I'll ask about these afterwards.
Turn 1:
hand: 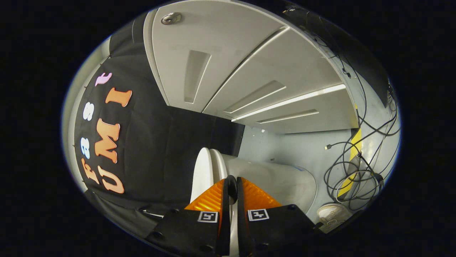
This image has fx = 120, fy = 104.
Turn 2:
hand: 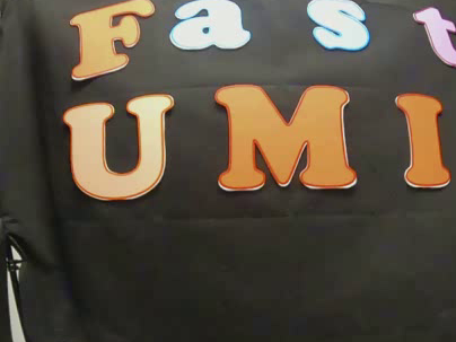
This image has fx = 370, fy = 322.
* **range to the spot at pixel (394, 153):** 101.9cm
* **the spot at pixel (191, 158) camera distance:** 103.3cm
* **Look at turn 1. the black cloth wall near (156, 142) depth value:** 72.5cm
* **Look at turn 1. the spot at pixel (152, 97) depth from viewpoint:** 66.7cm
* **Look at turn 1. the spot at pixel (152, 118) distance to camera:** 69.3cm
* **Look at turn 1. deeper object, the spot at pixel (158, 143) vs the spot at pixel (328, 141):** the spot at pixel (158, 143)
